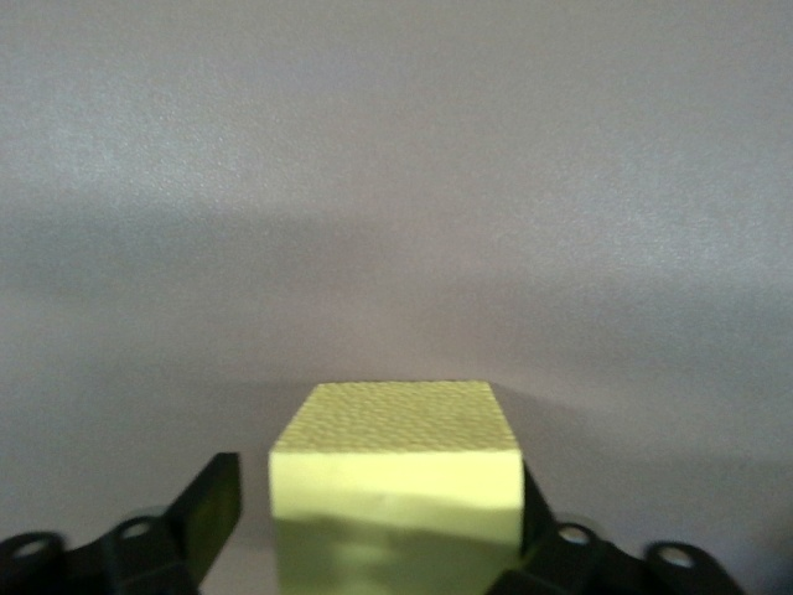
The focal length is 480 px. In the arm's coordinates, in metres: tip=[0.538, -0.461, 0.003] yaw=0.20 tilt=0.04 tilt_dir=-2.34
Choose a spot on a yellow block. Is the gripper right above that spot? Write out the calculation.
Yellow block: at (393, 466)
Where the gripper would land: (372, 472)
Gap right in the picture: about 0.011 m
Gap up in the picture: about 0.033 m
Picture right, in the arm's axes = (cos(yaw), sin(yaw)) = (cos(0.20), sin(0.20)) = (0.980, 0.199)
Picture up, in the arm's axes = (-sin(yaw), cos(yaw)) = (-0.199, 0.980)
Move = gap right * picture right + gap up * picture up = 0.011 * (0.980, 0.199) + 0.033 * (-0.199, 0.980) = (0.004, 0.035) m
Target = tip + move = (0.538, -0.461) + (0.004, 0.035) = (0.542, -0.426) m
Length of the move = sqrt(0.004^2 + 0.035^2) = 0.035 m
Lined up (within 0.02 m)? 0.035 >= 0.02, so no
